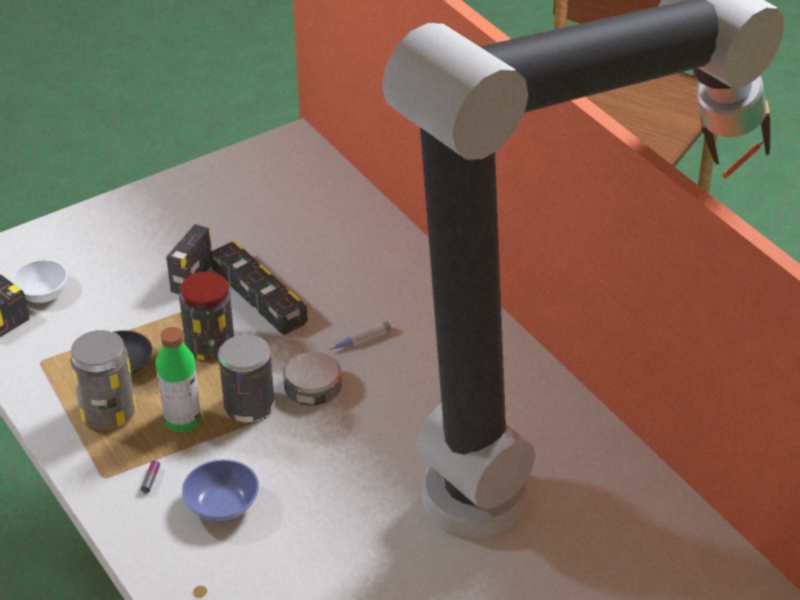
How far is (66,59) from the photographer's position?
4585mm

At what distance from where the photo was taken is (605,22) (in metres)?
1.974

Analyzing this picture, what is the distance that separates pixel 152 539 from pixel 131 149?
2131 millimetres

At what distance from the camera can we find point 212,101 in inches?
174.57

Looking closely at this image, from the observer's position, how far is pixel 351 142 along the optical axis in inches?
113.43

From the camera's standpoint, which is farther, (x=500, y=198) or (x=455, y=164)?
(x=500, y=198)

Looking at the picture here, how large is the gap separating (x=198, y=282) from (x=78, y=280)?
0.282 meters

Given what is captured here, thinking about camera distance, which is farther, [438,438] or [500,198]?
[500,198]

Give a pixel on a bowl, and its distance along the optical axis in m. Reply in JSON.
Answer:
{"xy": [41, 279], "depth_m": 2.686}

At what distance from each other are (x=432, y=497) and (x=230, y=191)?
78.5 cm

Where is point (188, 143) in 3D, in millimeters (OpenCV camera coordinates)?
(-531, -393, 4299)

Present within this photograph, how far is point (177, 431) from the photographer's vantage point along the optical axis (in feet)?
8.024

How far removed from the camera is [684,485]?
7.750 feet

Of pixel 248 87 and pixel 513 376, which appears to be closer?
pixel 513 376

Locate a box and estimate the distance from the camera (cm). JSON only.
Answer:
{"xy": [189, 256], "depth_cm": 263.7}

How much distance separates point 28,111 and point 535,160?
234.1cm

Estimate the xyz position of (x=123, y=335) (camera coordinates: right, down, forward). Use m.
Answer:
(-0.415, 0.053, 2.574)

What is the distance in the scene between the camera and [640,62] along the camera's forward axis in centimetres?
198.0

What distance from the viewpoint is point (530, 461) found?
7.451ft
